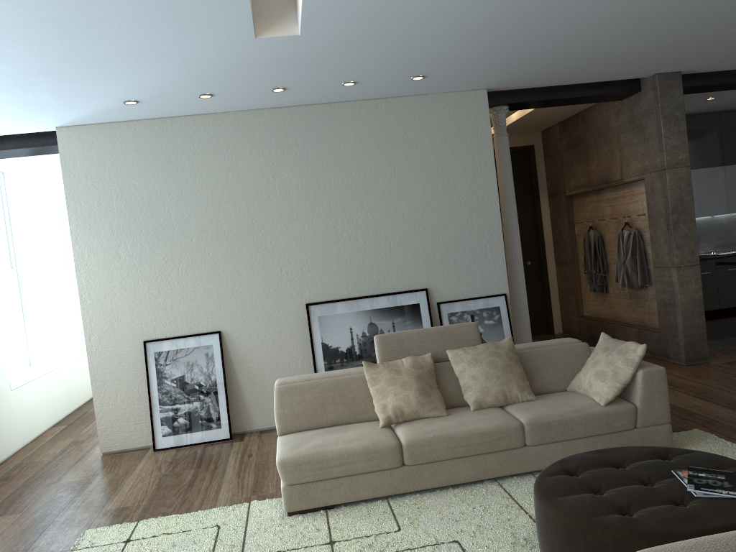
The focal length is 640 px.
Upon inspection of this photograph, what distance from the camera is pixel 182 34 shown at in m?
3.85

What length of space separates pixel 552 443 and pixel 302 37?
3078mm

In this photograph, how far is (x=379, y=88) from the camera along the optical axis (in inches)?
224

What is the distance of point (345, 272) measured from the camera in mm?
6082

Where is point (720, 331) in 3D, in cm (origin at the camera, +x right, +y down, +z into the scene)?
(452, 71, 817)

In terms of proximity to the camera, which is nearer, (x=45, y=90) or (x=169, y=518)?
(x=169, y=518)

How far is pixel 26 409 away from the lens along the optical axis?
6.66 meters

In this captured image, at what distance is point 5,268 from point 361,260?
14.3 feet

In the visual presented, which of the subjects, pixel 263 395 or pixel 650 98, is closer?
pixel 263 395

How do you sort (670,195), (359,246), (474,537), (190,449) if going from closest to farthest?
1. (474,537)
2. (190,449)
3. (359,246)
4. (670,195)

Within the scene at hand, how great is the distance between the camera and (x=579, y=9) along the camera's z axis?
425 centimetres

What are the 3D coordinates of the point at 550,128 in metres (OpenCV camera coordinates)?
(2.58, -2.09, 9.03)

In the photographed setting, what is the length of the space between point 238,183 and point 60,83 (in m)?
1.80

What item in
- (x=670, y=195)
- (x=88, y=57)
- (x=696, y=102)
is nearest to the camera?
(x=88, y=57)

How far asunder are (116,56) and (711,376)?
5736mm

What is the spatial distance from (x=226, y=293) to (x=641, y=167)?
4583 mm

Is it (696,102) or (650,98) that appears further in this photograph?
(696,102)

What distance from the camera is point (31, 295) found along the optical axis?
25.2 feet

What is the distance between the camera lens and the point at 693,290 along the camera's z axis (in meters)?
6.54

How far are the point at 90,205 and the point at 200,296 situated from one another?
1.28 m

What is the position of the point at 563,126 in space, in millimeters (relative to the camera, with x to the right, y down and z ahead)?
(2643, -2012, 8600)

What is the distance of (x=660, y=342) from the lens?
6944 mm

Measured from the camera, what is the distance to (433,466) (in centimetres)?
397
